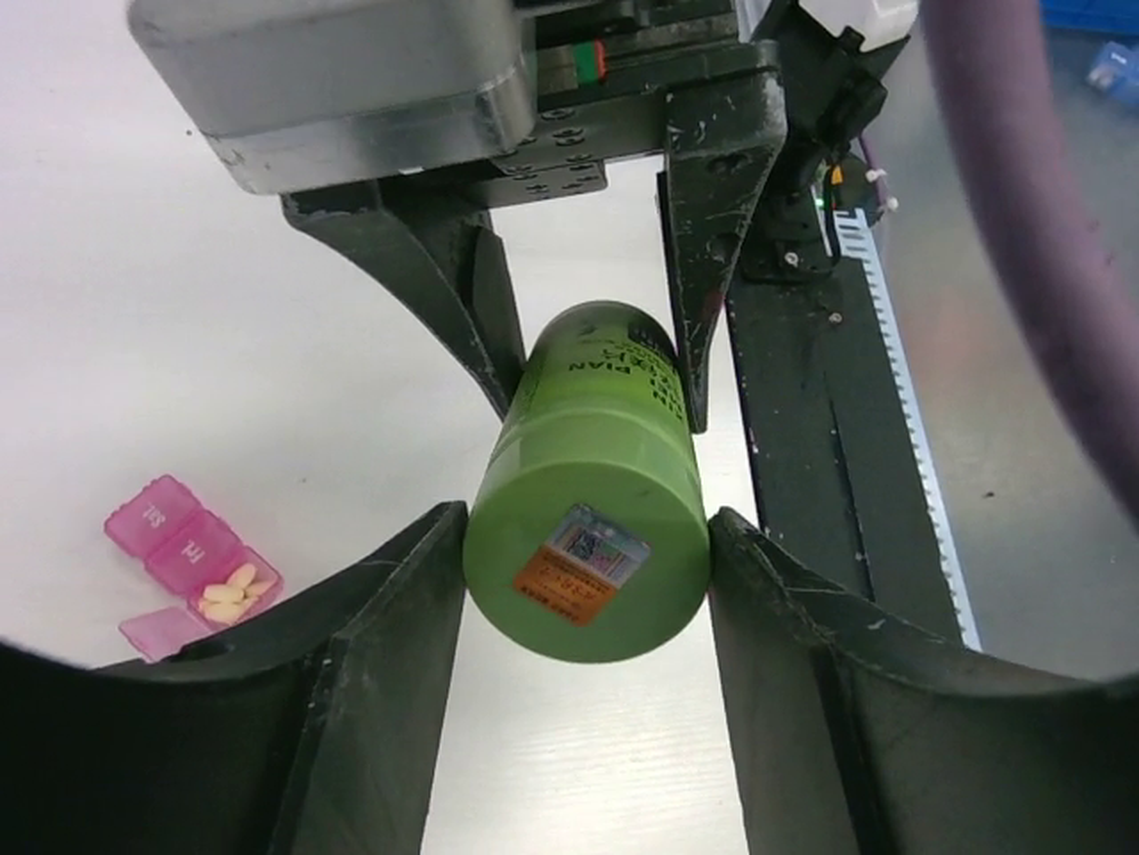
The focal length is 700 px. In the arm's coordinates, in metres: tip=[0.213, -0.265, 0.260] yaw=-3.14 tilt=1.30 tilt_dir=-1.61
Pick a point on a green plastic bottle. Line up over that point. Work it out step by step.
Green plastic bottle: at (588, 561)
Going straight down, the gripper lands at: (583, 518)
Offset right in the picture ~ 0.000 m
Offset up in the picture ~ -0.012 m
Picture right, in the arm's axes = (cos(yaw), sin(yaw)) = (cos(-3.14), sin(-3.14)) = (-1.000, -0.002)
Picture up, in the arm's axes = (-sin(yaw), cos(yaw)) = (0.002, -1.000)
Move = offset right * picture right + offset up * picture up = 0.000 * (-1.000, -0.002) + (-0.012) * (0.002, -1.000) = (0.000, 0.012) m
Goal = tip + move = (0.213, -0.265) + (0.000, 0.012) = (0.213, -0.253) m
Length of the move = sqrt(0.000**2 + 0.012**2) = 0.012 m
Lined up to begin with (within 0.02 m)? 0.012 < 0.02, so yes
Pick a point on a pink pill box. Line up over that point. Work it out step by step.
Pink pill box: at (184, 544)
Going straight down, the gripper lands at: (583, 518)
Offset right in the picture ~ -0.170 m
Offset up in the picture ~ 0.043 m (measured in the arm's xy plane; from this camera angle, the point appears below the landing spot)
Picture right, in the arm's axes = (cos(yaw), sin(yaw)) = (cos(-3.14), sin(-3.14)) = (-1.000, -0.002)
Picture up, in the arm's axes = (-sin(yaw), cos(yaw)) = (0.002, -1.000)
Move = offset right * picture right + offset up * picture up = -0.170 * (-1.000, -0.002) + 0.043 * (0.002, -1.000) = (0.170, -0.043) m
Goal = tip + move = (0.213, -0.265) + (0.170, -0.043) = (0.383, -0.308) m
Length of the move = sqrt(0.170**2 + (-0.043)**2) = 0.175 m
Lined up to begin with (within 0.02 m)? 0.175 >= 0.02, so no
